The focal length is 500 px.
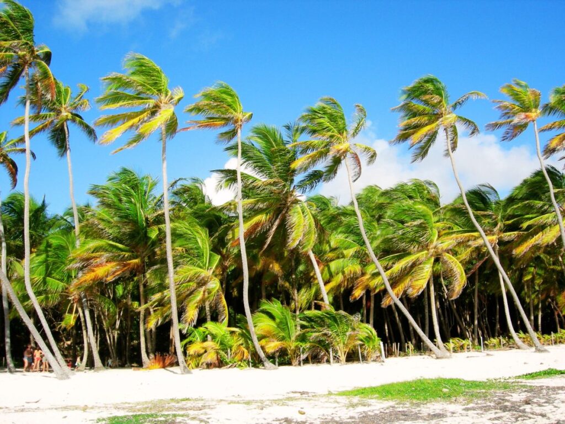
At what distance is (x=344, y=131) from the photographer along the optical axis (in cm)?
1984

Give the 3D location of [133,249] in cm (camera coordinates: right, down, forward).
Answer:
(-597, 149, 1986)

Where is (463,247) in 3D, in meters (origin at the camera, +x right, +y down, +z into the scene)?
(8.39, 1.65, 22.98)

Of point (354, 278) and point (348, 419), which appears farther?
point (354, 278)

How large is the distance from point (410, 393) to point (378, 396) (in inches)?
28.7

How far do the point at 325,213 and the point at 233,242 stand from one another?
22.7ft

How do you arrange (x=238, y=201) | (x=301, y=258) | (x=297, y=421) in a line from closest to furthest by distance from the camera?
(x=297, y=421) < (x=238, y=201) < (x=301, y=258)

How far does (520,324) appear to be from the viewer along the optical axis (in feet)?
101

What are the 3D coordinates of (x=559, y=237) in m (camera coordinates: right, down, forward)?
(12.75, 1.16, 22.89)

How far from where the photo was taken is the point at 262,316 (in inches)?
724

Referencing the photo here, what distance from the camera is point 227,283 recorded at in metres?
25.5

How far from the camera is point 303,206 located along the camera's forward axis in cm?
1966

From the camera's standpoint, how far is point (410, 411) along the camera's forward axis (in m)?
9.09

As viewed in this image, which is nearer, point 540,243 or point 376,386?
point 376,386

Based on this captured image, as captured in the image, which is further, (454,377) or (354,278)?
(354,278)

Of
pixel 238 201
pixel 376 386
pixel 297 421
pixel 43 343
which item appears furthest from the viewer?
pixel 238 201

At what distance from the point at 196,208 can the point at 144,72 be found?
7.31 meters

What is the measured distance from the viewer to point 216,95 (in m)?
18.8

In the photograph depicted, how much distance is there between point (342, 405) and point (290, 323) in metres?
8.07

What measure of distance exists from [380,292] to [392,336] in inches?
146

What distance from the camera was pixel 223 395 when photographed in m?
12.2

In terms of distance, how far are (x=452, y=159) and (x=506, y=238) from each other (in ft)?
15.0

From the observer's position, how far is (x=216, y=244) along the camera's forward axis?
2250cm
